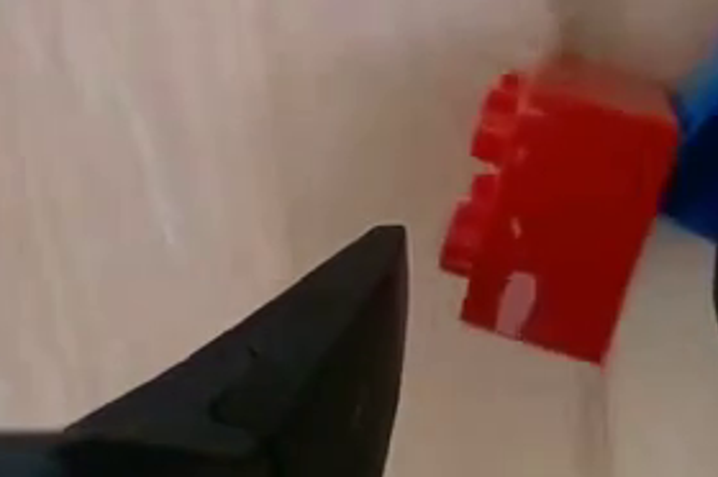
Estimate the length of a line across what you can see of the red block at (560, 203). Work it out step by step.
Actual size: about 2.1 cm
Edges: (476, 177), (648, 231)
Size in the image = sqrt((648 - 476)^2 + (231 - 177)^2) = 180 px
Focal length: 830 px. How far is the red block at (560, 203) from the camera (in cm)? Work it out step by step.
Distance = focal length * actual size / size in the image = 830 * 2.1 / 180 = 9.7 cm
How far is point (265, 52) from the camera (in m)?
0.14
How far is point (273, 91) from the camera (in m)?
0.14
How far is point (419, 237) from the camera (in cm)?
14.2
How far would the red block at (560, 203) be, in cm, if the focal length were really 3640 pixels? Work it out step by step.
Distance = focal length * actual size / size in the image = 3640 * 2.1 / 180 = 42.5 cm
